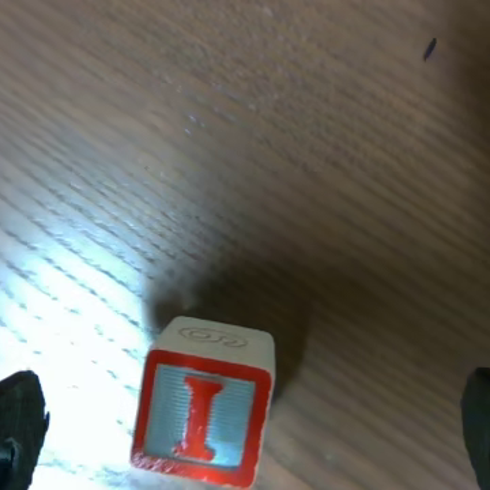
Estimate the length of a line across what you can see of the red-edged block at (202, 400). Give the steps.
Real size: about 2.9 cm
Endpoints: (142, 389), (267, 413)
Apparent size = sqrt((267 - 142)^2 + (413 - 389)^2) = 127 px
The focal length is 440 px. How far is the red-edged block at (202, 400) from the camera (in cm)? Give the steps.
Depth = focal length * real size / apparent size = 440 * 2.9 / 127 = 10.0 cm
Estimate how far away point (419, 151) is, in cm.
12.3
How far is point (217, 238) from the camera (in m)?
0.13
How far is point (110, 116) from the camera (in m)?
0.13
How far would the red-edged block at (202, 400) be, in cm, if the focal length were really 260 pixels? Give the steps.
Depth = focal length * real size / apparent size = 260 * 2.9 / 127 = 5.9 cm
